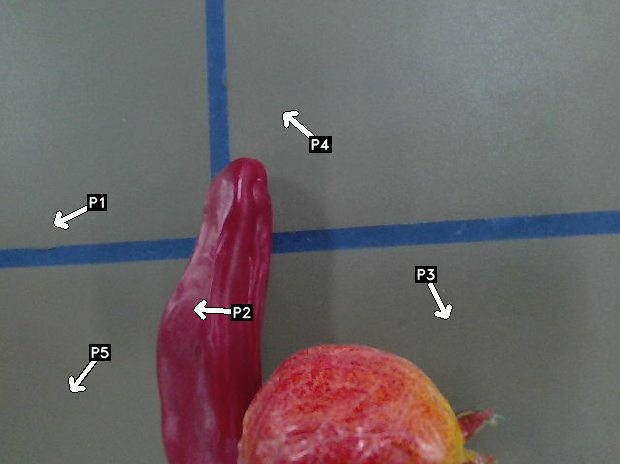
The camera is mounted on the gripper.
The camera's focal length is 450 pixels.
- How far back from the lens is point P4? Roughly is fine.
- roughly 22 cm
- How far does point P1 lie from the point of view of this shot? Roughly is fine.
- roughly 23 cm
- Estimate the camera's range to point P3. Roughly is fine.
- roughly 19 cm
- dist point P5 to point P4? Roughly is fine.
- roughly 17 cm
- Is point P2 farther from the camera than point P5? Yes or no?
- no
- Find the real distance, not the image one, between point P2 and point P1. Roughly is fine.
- roughly 10 cm
